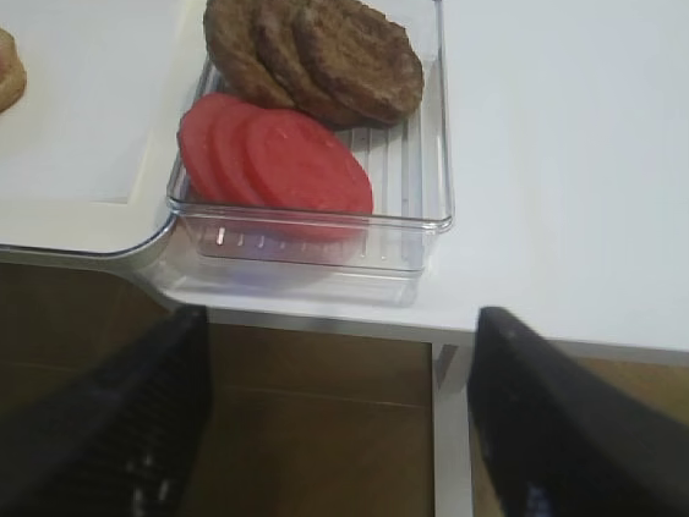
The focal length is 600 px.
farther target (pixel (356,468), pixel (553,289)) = pixel (356,468)
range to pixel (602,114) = 385 mm
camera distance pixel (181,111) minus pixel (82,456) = 299 mm
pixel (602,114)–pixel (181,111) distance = 268 mm
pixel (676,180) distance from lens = 357 mm
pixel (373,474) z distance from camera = 1045 mm
